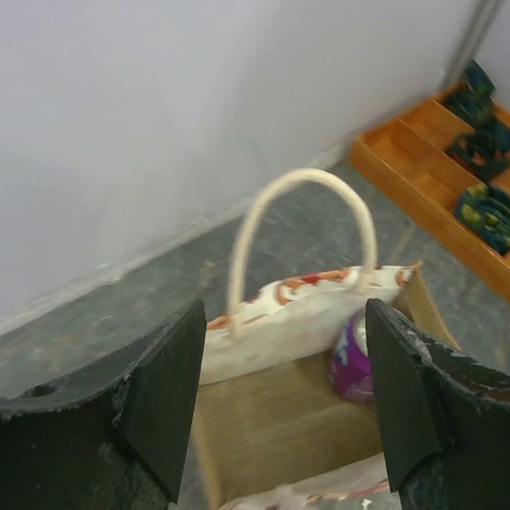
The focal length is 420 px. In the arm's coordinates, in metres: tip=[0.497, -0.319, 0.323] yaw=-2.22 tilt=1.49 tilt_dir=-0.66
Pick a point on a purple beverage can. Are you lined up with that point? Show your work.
Purple beverage can: pixel (351, 367)
Where the gripper would land, going straight down: (262, 454)
Offset right in the picture ≈ 0.075 m
Offset up in the picture ≈ 0.058 m
Picture right, in the arm's axes = (cos(yaw), sin(yaw)) = (cos(-2.22), sin(-2.22)) = (-0.605, -0.797)
Picture up, in the arm's axes = (-sin(yaw), cos(yaw)) = (0.797, -0.605)
Move = offset right * picture right + offset up * picture up = 0.075 * (-0.605, -0.797) + 0.058 * (0.797, -0.605) = (0.001, -0.095) m
New position = tip + move = (0.497, -0.319) + (0.001, -0.095) = (0.498, -0.414) m
Distance to move = sqrt(0.001^2 + (-0.095)^2) = 0.095 m
Lined up (within 0.02 m)? 0.095 >= 0.02, so no
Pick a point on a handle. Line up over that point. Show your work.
Handle: pixel (299, 175)
Where the gripper would land, going straight down: (262, 454)
Offset right in the picture ≈ 0.015 m
Offset up in the picture ≈ 0.131 m
Picture right, in the arm's axes = (cos(yaw), sin(yaw)) = (cos(-2.22), sin(-2.22)) = (-0.605, -0.797)
Picture up, in the arm's axes = (-sin(yaw), cos(yaw)) = (0.797, -0.605)
Move = offset right * picture right + offset up * picture up = 0.015 * (-0.605, -0.797) + 0.131 * (0.797, -0.605) = (0.095, -0.091) m
New position = tip + move = (0.497, -0.319) + (0.095, -0.091) = (0.592, -0.410) m
Distance to move = sqrt(0.095^2 + (-0.091)^2) = 0.132 m
Lined up before moving (within 0.02 m)? 0.132 >= 0.02, so no
